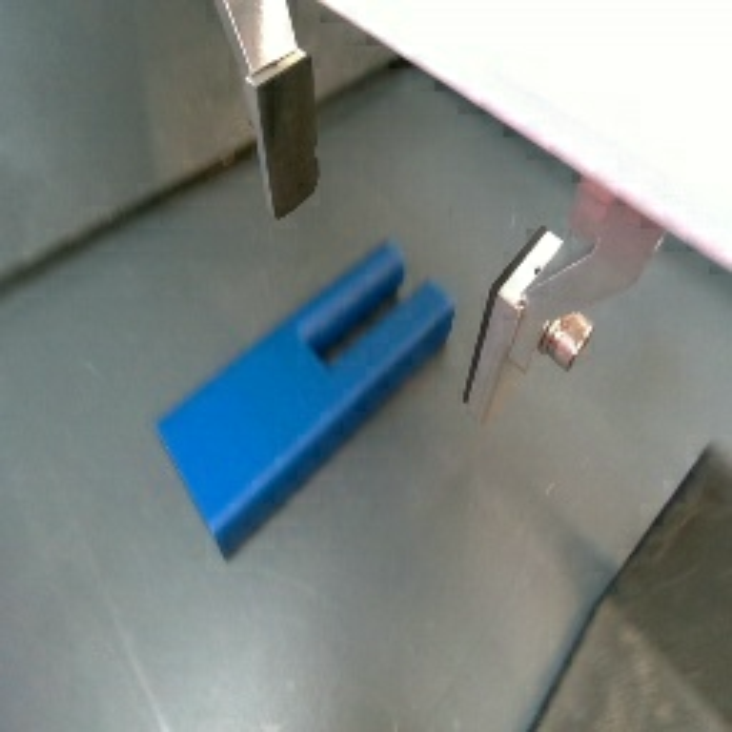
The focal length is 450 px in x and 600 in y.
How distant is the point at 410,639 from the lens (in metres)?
0.12

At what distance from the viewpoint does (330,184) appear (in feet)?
0.72

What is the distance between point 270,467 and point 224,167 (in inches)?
5.56

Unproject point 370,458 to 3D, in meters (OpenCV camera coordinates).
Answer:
(0.004, 0.023, 0.148)

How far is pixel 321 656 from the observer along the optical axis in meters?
0.12

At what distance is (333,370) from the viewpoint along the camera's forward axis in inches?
5.73

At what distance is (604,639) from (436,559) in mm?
46

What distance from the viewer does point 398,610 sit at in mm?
125

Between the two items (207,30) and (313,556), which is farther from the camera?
(207,30)

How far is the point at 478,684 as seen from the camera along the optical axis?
0.383 ft

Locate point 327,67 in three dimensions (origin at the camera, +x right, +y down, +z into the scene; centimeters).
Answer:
(-1.6, -12.2, 24.1)

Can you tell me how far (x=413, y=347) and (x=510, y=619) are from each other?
69 millimetres

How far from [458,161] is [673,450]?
0.14 meters

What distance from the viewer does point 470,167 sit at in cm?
22.8

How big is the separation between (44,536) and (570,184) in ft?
0.81

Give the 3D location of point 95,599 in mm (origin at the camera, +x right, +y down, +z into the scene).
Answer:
(-74, 49, 124)

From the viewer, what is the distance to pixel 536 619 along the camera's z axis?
0.410 feet

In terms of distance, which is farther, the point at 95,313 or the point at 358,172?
the point at 358,172

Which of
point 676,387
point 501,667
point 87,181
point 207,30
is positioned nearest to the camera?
point 501,667

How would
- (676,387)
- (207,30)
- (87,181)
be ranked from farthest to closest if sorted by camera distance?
(207,30) → (87,181) → (676,387)

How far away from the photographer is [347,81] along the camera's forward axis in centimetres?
24.8

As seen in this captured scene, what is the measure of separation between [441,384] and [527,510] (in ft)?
0.14

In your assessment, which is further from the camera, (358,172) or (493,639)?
(358,172)
